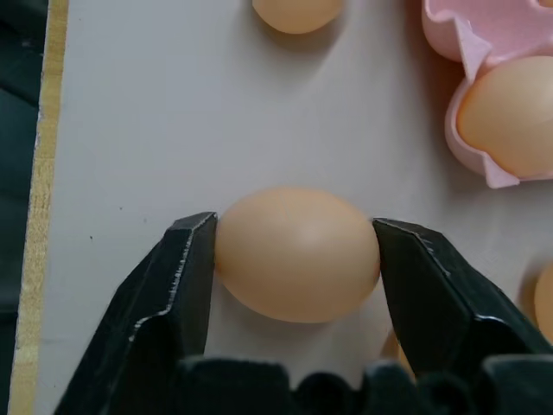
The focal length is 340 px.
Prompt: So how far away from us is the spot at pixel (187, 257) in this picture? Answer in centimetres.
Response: Roughly 7.1 cm

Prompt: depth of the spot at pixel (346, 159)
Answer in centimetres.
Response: Roughly 12.3 cm

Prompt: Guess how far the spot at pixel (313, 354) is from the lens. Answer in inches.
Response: Roughly 4.1 in

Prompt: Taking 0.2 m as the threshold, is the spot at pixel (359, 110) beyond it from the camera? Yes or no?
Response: No

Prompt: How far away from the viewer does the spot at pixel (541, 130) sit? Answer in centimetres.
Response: Roughly 9.9 cm

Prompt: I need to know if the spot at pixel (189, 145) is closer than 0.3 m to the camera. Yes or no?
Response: Yes

